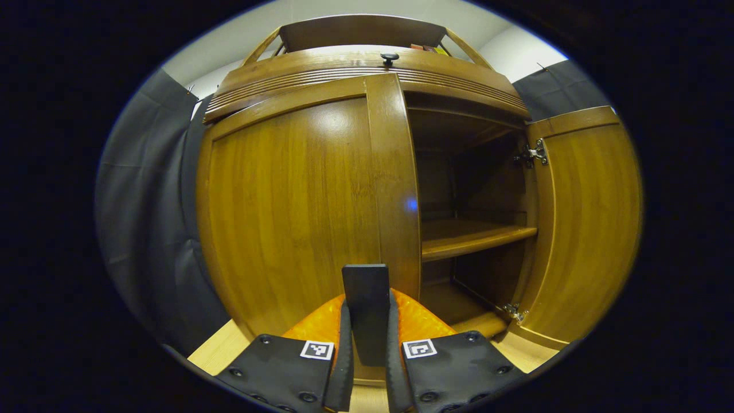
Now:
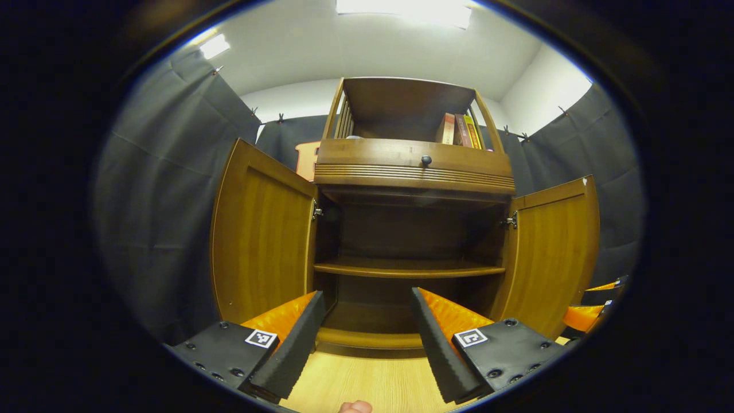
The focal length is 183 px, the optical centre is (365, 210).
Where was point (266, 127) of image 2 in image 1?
[204, 102]
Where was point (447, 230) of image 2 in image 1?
[431, 182]
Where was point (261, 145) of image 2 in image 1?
[196, 121]
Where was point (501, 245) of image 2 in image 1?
[521, 192]
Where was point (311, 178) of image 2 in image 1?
hidden
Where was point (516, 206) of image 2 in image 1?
[539, 132]
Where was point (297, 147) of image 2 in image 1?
hidden
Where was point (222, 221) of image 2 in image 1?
moved
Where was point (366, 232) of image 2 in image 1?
hidden
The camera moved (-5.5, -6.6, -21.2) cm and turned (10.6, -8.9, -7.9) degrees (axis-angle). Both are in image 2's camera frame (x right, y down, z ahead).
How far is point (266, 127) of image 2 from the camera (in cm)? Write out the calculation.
Match in image 1: (204, 102)
Lens distortion: too large to triangulate
Estimated depth ~ 107.8 cm
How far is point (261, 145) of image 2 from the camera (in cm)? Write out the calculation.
Match in image 1: (196, 121)
Lens distortion: too large to triangulate
Estimated depth ~ 102.0 cm
